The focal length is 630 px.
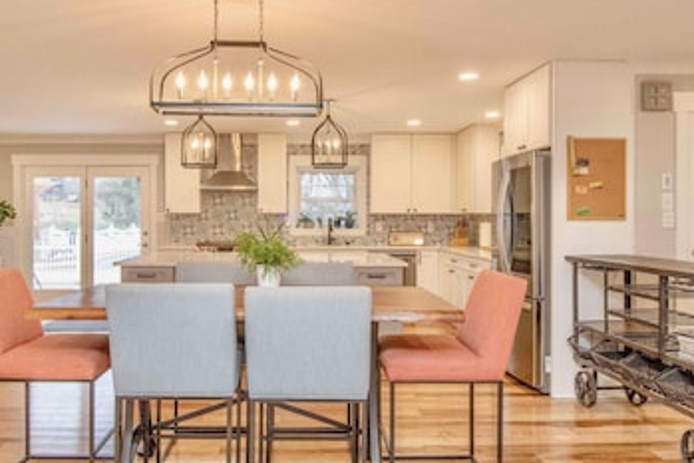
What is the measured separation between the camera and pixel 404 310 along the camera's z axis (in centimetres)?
261

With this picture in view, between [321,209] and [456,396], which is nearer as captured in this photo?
[456,396]

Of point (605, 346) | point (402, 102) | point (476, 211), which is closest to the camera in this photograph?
point (605, 346)

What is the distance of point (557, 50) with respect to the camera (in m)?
3.98

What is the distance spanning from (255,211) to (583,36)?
4408mm

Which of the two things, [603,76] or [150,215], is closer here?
[603,76]

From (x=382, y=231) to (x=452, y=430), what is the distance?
4.05 metres

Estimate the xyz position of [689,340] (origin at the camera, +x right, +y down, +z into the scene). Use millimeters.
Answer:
(1670, 537, 3254)

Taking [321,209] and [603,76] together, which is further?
[321,209]

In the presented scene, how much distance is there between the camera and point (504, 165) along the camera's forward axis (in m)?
4.80

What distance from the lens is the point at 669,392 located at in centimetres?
325

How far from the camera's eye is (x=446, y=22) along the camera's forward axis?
10.8ft

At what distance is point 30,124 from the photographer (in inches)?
253

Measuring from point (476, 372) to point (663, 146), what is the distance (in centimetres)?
262

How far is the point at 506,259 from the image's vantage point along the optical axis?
4712 millimetres

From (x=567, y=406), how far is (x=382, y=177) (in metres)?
3.64

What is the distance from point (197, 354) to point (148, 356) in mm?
191

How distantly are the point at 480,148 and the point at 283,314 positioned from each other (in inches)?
186

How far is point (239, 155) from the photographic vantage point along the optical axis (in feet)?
22.9

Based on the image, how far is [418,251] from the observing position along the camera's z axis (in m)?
6.94

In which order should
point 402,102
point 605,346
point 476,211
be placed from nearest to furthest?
point 605,346
point 402,102
point 476,211

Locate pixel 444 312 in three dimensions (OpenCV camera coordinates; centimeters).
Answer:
(39, 33, 262)

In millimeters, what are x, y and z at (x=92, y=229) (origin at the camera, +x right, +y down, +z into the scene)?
(-3083, -25, 7368)
